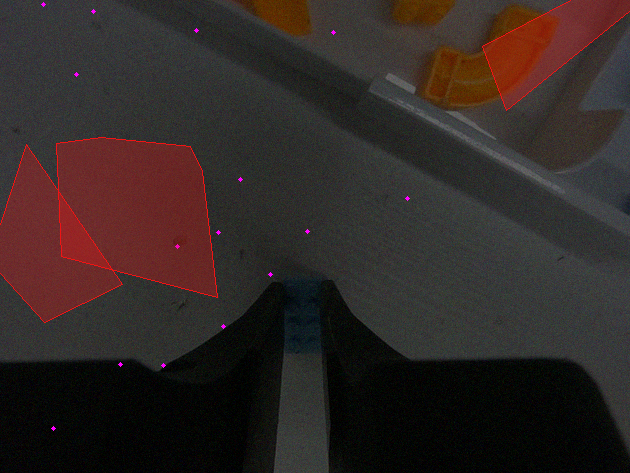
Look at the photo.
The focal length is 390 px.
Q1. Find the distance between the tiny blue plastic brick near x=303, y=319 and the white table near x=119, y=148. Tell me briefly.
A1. Roughly 3.6 in in a straight line.

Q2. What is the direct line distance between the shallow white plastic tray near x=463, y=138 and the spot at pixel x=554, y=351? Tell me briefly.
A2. About 4.4 in.

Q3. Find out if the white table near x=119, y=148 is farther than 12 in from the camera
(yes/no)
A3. No.

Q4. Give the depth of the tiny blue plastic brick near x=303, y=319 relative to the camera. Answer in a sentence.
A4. Its depth is about 5.7 in.

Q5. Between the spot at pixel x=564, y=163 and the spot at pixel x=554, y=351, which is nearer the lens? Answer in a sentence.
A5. The spot at pixel x=564, y=163 is nearer.

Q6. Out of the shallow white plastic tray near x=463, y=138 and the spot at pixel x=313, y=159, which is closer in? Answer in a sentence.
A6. It looks like the shallow white plastic tray near x=463, y=138 is nearer.

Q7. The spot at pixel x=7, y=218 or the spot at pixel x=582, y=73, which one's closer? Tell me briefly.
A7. Closer: the spot at pixel x=582, y=73

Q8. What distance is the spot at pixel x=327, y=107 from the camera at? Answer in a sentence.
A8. It's about 5.3 in away.

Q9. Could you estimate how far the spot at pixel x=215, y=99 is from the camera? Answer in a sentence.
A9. It's about 5.3 in away.

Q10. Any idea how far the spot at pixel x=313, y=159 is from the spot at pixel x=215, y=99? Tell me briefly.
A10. Around 1.6 in.

